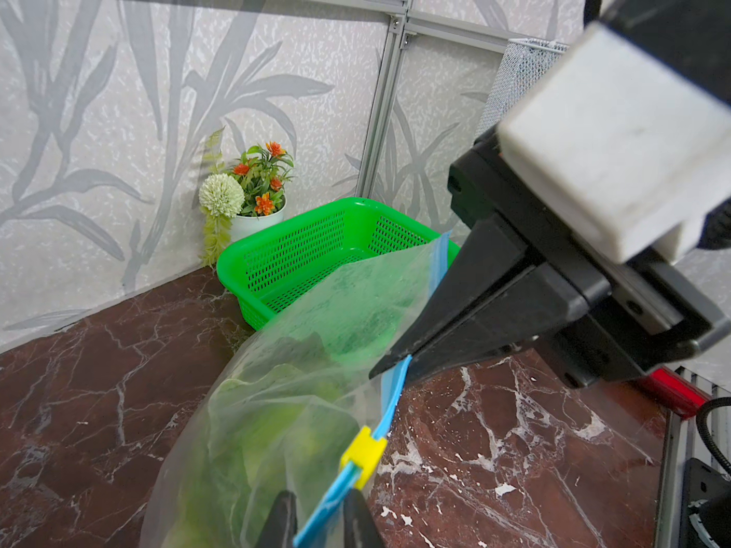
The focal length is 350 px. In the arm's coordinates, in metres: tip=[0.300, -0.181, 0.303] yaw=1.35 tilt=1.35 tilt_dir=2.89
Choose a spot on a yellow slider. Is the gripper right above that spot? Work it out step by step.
Yellow slider: at (363, 450)
Going straight down, the gripper lands at: (324, 507)
Offset right in the picture ≈ 0.011 m
Offset up in the picture ≈ 0.014 m
Picture right, in the arm's axes = (cos(yaw), sin(yaw)) = (cos(1.35), sin(1.35)) = (0.219, 0.976)
Picture up, in the arm's axes = (-sin(yaw), cos(yaw)) = (-0.976, 0.219)
Move = offset right * picture right + offset up * picture up = 0.011 * (0.219, 0.976) + 0.014 * (-0.976, 0.219) = (-0.011, 0.014) m
New position = tip + move = (0.300, -0.181) + (-0.011, 0.014) = (0.289, -0.167) m
Length of the move = sqrt((-0.011)^2 + 0.014^2) = 0.018 m
Lined up (within 0.02 m)? 0.018 < 0.02, so yes
